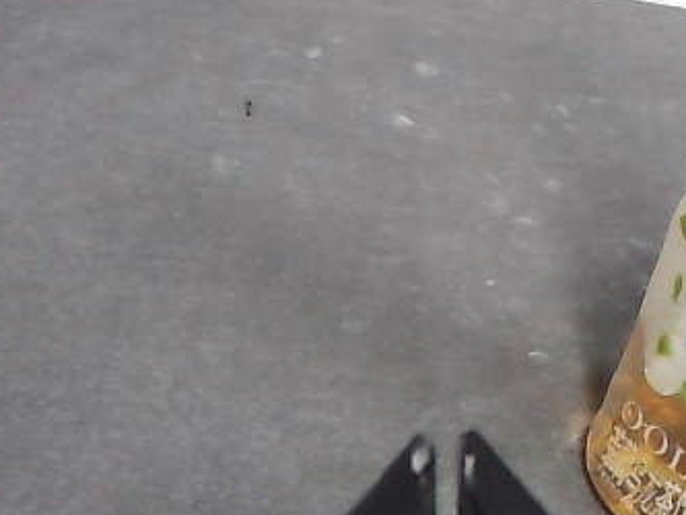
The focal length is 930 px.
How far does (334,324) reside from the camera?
334 millimetres

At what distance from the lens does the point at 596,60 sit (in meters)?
0.586

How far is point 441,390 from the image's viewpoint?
312 millimetres

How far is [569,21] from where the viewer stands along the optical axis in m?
0.640

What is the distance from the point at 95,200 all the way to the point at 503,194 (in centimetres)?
17.6

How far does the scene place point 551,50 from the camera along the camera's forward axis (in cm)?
58.8

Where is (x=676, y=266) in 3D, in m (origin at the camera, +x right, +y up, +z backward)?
(0.087, -0.003, -0.236)

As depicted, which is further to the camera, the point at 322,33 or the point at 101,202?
the point at 322,33

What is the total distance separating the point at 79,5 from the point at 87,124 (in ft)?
0.455

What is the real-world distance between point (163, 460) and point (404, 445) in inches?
2.79

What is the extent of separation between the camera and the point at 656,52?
615 millimetres

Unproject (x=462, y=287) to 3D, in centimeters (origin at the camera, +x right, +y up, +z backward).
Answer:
(4.6, -1.2, -36.1)

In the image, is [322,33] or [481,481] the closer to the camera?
[481,481]

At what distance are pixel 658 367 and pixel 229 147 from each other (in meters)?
0.238

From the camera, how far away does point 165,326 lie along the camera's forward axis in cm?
32.2

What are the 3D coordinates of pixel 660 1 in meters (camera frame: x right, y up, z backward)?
(0.247, 0.201, -0.707)

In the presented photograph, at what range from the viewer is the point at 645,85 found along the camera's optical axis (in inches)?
22.13

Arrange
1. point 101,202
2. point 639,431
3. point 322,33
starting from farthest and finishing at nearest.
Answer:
point 322,33 > point 101,202 > point 639,431

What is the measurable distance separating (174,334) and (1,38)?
0.240 meters

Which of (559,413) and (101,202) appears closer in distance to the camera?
(559,413)

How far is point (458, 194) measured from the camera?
1.379 feet

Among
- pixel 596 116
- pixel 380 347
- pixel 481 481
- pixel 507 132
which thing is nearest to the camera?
pixel 481 481

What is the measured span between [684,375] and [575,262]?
15.0 cm
